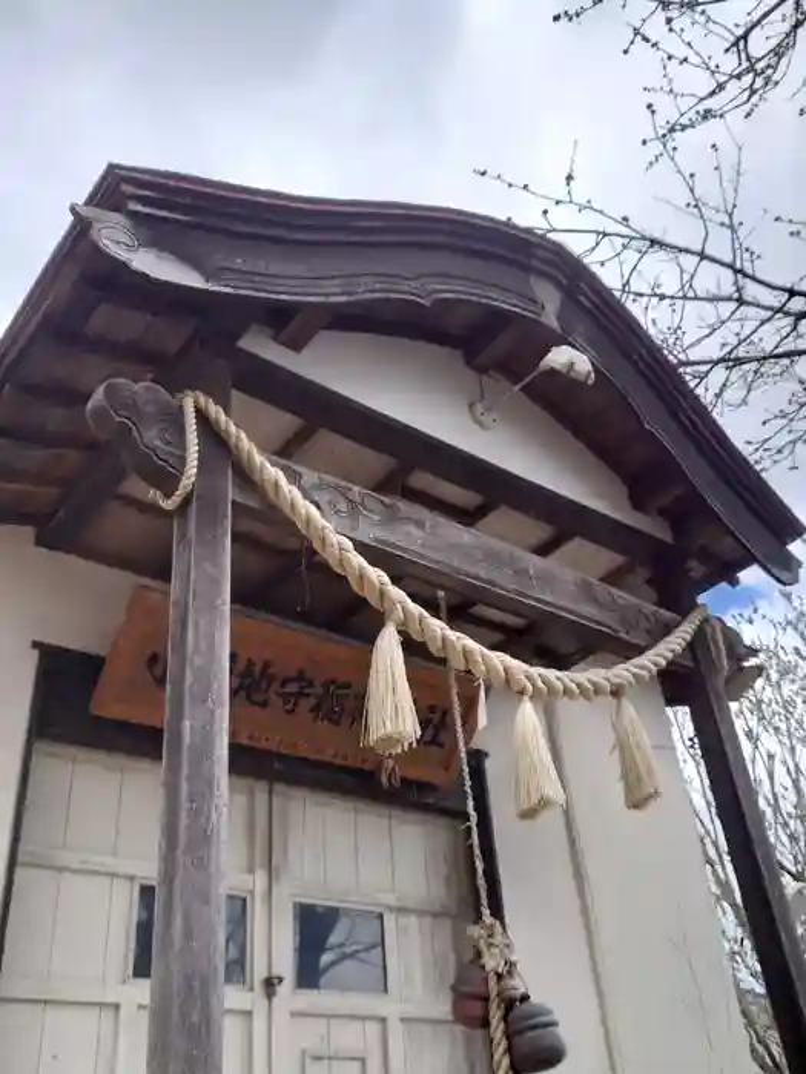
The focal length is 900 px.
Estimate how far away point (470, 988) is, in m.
2.977
